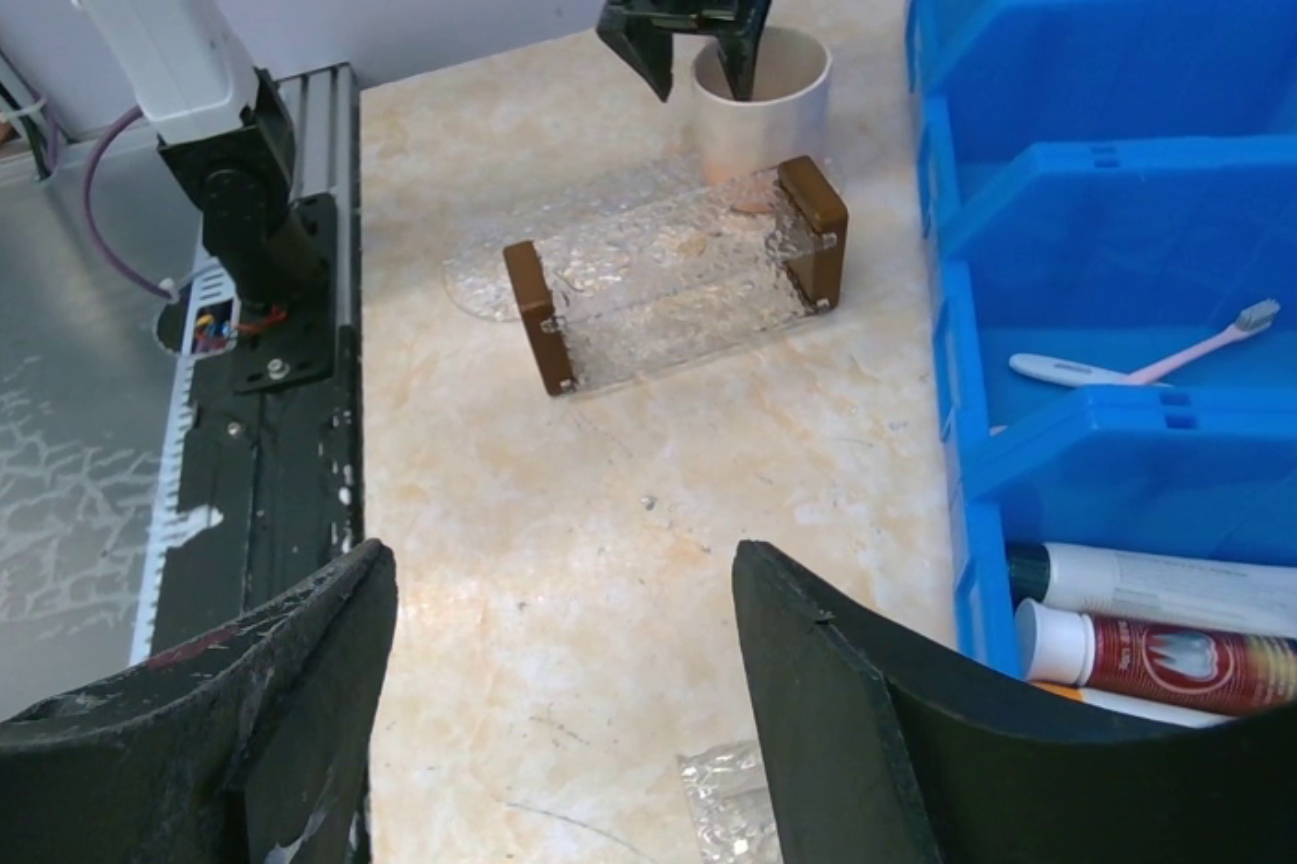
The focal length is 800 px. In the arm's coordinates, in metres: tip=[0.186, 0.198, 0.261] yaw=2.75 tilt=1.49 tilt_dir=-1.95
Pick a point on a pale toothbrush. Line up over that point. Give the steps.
Pale toothbrush: pixel (1253, 321)
Going straight down, the gripper lands at: (656, 824)
Gap right in the image ≈ 0.328 m
Gap up in the image ≈ 0.224 m
Image right, in the arm's axes = (cos(yaw), sin(yaw)) = (cos(2.75), sin(2.75)) = (-0.924, 0.382)
Image up, in the arm's axes = (-sin(yaw), cos(yaw)) = (-0.382, -0.924)
Move = gap right × image right + gap up × image up = 0.328 × (-0.924, 0.382) + 0.224 × (-0.382, -0.924) = (-0.389, -0.082) m
New position = tip + move = (0.186, 0.198) + (-0.389, -0.082) = (-0.203, 0.116) m
Distance to move = √((-0.389)² + (-0.082)²) = 0.398 m
Lined up already (within 0.02 m)? 0.398 ≥ 0.02, so no
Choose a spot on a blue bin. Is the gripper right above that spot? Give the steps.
Blue bin: pixel (1172, 207)
Going straight down, the gripper lands at: (656, 824)
Gap right in the image ≈ 0.272 m
Gap up in the image ≈ 0.249 m
Image right, in the arm's axes = (cos(yaw), sin(yaw)) = (cos(2.75), sin(2.75)) = (-0.924, 0.382)
Image up, in the arm's axes = (-sin(yaw), cos(yaw)) = (-0.382, -0.924)
Move = gap right × image right + gap up × image up = 0.272 × (-0.924, 0.382) + 0.249 × (-0.382, -0.924) = (-0.346, -0.126) m
New position = tip + move = (0.186, 0.198) + (-0.346, -0.126) = (-0.160, 0.072) m
Distance to move = √((-0.346)² + (-0.126)²) = 0.368 m
Lined up (within 0.02 m)? 0.368 ≥ 0.02, so no
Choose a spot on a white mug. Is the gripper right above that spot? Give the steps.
White mug: pixel (754, 133)
Going straight down, the gripper lands at: (656, 824)
Gap right in the image ≈ 0.086 m
Gap up in the image ≈ 0.378 m
Image right, in the arm's axes = (cos(yaw), sin(yaw)) = (cos(2.75), sin(2.75)) = (-0.924, 0.382)
Image up, in the arm's axes = (-sin(yaw), cos(yaw)) = (-0.382, -0.924)
Move = gap right × image right + gap up × image up = 0.086 × (-0.924, 0.382) + 0.378 × (-0.382, -0.924) = (-0.224, -0.316) m
New position = tip + move = (0.186, 0.198) + (-0.224, -0.316) = (-0.038, -0.118) m
Distance to move = √((-0.224)² + (-0.316)²) = 0.387 m
Lined up (within 0.02 m)? 0.387 ≥ 0.02, so no
